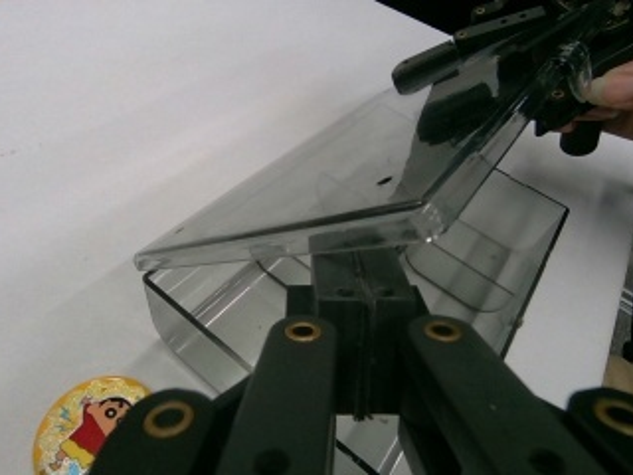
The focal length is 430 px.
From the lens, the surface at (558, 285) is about 25.7 centimeters away.
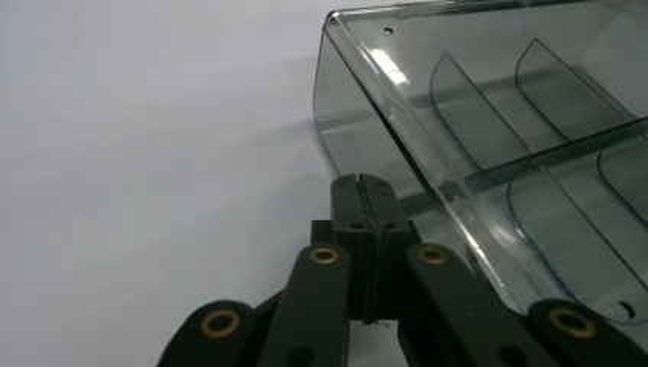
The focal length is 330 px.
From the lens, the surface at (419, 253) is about 7.1 centimeters away.
